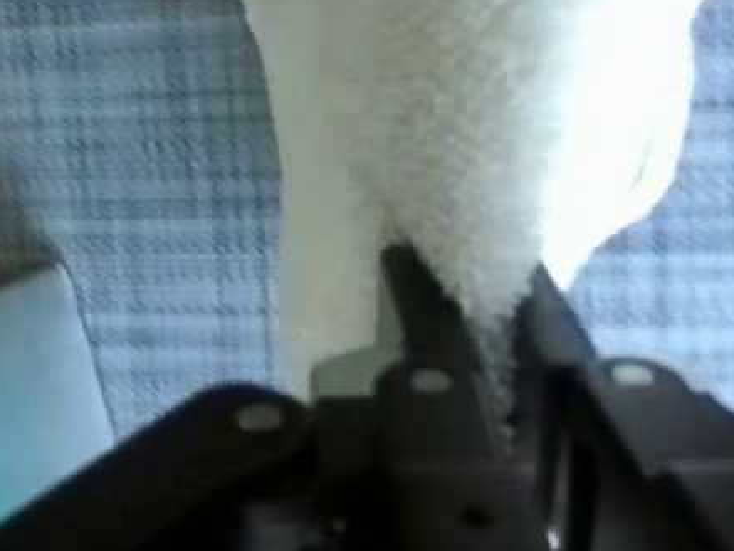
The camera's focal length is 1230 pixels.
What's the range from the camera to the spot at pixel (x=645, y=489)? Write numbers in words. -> eleven centimetres
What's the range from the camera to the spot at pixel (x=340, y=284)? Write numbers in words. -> seventeen centimetres
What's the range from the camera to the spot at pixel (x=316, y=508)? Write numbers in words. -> twelve centimetres
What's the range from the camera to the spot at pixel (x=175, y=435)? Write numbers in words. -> twelve centimetres
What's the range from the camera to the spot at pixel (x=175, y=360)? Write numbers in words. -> thirty-five centimetres
